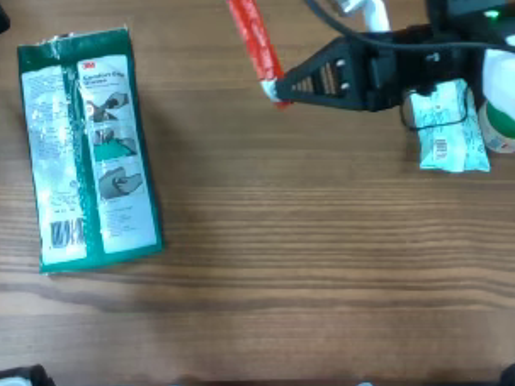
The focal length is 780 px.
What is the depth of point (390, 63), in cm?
66.9
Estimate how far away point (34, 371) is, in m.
0.70
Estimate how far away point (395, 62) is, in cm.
65.8
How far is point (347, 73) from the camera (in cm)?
69.3
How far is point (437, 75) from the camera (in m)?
0.69
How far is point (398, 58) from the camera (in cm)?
65.8
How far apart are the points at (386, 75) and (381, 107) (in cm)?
3.7
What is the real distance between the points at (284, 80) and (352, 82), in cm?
6.1
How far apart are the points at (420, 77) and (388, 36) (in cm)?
5.9
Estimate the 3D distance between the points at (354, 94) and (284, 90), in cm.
6.2
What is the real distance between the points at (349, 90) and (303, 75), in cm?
4.3
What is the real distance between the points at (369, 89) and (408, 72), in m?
0.04
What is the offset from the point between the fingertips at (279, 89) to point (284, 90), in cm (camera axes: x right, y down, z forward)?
0.4, 0.2, -0.5
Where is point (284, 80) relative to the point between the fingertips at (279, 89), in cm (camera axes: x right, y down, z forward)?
0.4, -0.7, -0.6
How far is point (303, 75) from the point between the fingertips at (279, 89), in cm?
2.5
